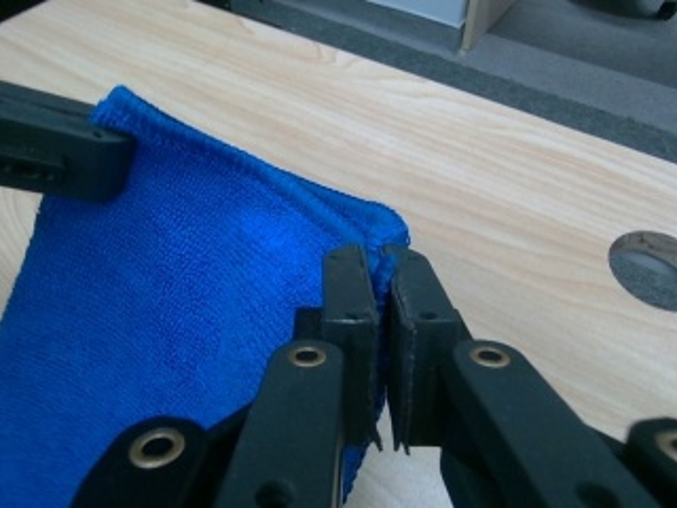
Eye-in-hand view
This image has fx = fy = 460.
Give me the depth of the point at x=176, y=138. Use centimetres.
13.3 centimetres or so.
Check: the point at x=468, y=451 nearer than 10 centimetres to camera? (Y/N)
Y.
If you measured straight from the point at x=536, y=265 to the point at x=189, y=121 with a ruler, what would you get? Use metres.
About 0.241 metres.
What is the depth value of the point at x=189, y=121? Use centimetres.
Looks like 31.8 centimetres.
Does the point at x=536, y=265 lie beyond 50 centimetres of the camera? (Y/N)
N.
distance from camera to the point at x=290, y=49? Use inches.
It's 14.5 inches away.
